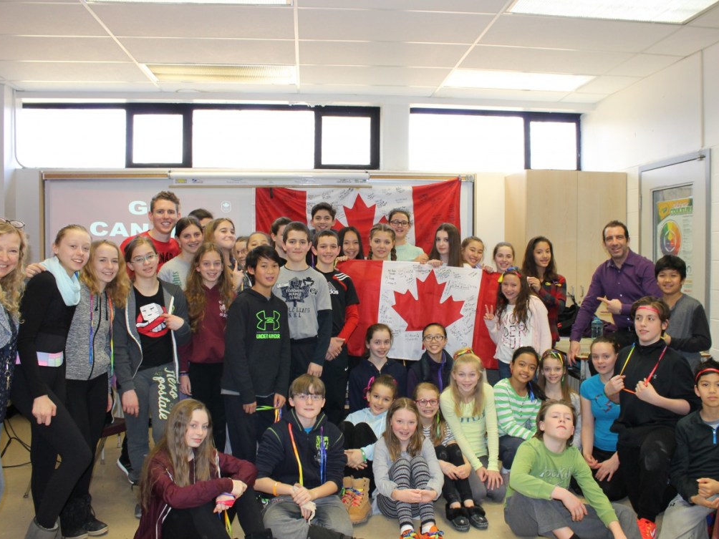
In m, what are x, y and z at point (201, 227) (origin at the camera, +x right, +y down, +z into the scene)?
(-1.07, -0.28, 3.86)

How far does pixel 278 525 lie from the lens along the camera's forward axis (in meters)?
2.68

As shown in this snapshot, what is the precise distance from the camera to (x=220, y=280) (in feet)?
11.4

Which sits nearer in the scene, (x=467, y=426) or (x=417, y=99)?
(x=467, y=426)

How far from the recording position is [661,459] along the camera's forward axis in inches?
120

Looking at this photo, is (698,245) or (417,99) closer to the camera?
(698,245)

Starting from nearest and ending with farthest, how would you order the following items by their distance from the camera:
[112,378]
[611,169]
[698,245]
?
[112,378]
[698,245]
[611,169]

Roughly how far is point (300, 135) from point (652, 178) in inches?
146

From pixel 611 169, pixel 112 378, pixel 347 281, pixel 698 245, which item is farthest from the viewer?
pixel 611 169

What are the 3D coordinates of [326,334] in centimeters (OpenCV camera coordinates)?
(-20, 40, 350)

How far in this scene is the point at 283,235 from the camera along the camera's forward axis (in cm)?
360

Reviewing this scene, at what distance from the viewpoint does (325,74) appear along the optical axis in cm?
559

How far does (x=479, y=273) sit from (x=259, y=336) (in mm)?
1861

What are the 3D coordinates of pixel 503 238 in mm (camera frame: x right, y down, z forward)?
(1629, -358, 6430)

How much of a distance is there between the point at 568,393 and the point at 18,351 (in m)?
3.13

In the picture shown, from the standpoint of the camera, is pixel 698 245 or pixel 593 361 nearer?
pixel 593 361

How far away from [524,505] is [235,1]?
3.67 metres

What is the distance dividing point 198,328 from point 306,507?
1242mm

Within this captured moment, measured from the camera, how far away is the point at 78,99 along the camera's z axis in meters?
6.24

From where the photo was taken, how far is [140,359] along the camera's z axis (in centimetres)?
309

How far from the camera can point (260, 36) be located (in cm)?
462

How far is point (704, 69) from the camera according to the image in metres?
4.86

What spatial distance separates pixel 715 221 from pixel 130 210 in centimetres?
559
